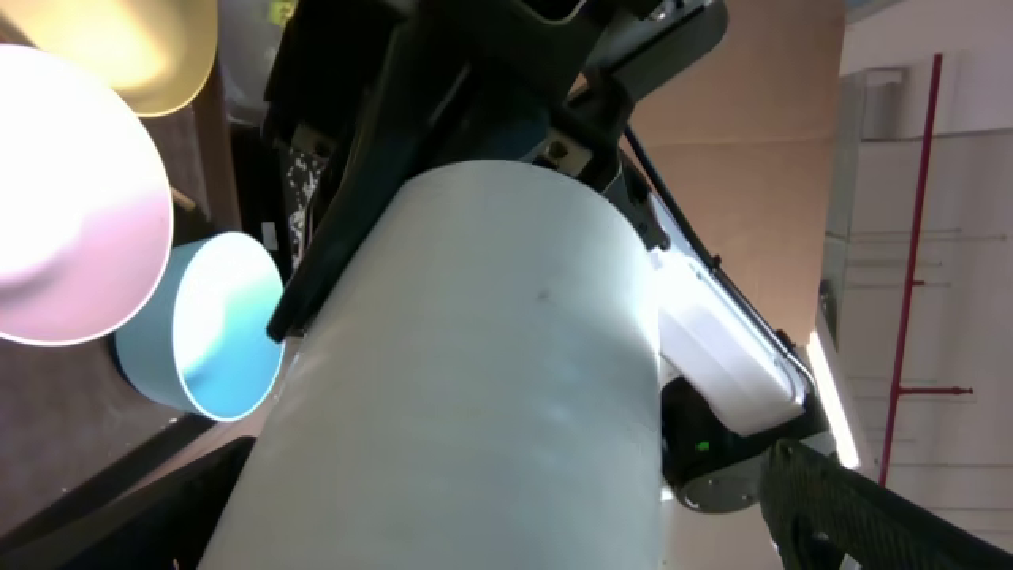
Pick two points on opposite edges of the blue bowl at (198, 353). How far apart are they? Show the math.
Actual span ≈ 12.0 cm
Opposite edges: (164, 403), (268, 253)
Span in pixels = √((268 − 164)² + (403 − 253)²) = 183 px
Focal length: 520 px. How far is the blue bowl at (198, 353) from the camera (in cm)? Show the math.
Depth = focal length × actual span / span in pixels = 520 × 12.0 / 183 = 34.1 cm
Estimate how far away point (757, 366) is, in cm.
31.7
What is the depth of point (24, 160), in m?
0.237
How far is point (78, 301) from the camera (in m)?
0.236
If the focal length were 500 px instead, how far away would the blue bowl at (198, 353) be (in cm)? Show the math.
Depth = focal length × actual span / span in pixels = 500 × 12.0 / 183 = 32.8 cm
